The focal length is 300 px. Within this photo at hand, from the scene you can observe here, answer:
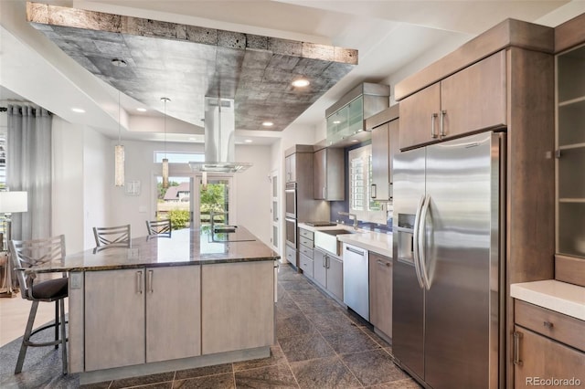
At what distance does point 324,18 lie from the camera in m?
2.52

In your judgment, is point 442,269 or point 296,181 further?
point 296,181

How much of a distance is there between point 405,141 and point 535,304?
135 cm

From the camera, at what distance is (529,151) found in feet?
5.50

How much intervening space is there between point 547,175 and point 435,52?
5.92 ft

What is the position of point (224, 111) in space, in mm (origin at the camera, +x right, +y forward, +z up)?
(-848, 3775, 1031)

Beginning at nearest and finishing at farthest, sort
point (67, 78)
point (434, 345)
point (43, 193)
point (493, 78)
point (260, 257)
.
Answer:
point (493, 78), point (434, 345), point (260, 257), point (67, 78), point (43, 193)

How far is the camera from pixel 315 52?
8.48ft

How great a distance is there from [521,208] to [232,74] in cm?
252

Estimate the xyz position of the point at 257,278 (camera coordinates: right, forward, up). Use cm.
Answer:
(-30, 256, -71)

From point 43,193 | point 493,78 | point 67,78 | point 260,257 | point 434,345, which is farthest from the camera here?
point 43,193

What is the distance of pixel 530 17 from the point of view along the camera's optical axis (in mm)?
2072

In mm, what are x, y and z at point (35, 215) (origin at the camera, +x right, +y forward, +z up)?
(-4033, 4750, -322)

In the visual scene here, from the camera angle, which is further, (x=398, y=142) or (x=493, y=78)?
(x=398, y=142)

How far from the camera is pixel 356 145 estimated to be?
4672 millimetres

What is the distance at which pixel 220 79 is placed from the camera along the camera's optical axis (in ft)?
9.87

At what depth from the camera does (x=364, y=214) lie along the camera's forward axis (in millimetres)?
4457

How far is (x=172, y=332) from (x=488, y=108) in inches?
105

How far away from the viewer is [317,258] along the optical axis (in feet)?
14.9

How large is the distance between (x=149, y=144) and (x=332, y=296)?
5.27 m

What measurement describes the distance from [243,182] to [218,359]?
16.8 feet

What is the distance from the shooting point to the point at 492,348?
166cm

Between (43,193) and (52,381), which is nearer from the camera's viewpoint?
(52,381)
